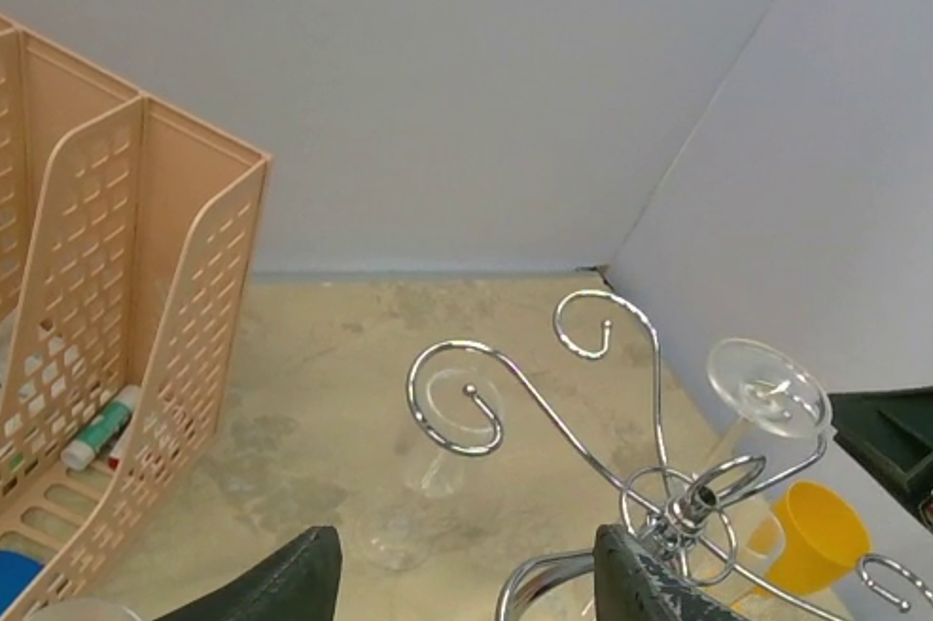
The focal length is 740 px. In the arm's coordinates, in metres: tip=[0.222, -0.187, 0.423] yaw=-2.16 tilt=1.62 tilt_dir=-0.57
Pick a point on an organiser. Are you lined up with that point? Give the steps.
Organiser: pixel (67, 207)
Where the gripper would land, going straight down: below the picture
Offset right in the picture ≈ -0.190 m
Offset up in the picture ≈ 0.290 m
Picture right, in the arm's axes = (cos(yaw), sin(yaw)) = (cos(-2.16), sin(-2.16)) = (-0.556, -0.831)
Picture up, in the arm's axes = (-sin(yaw), cos(yaw)) = (0.831, -0.556)
Move = offset right × picture right + offset up × picture up = -0.190 × (-0.556, -0.831) + 0.290 × (0.831, -0.556) = (0.347, -0.003) m
Goal = tip + move = (0.222, -0.187) + (0.347, -0.003) = (0.569, -0.190) m
Distance to move = √(0.347² + (-0.003)²) = 0.347 m
Lined up (within 0.02 m)? 0.347 ≥ 0.02, so no
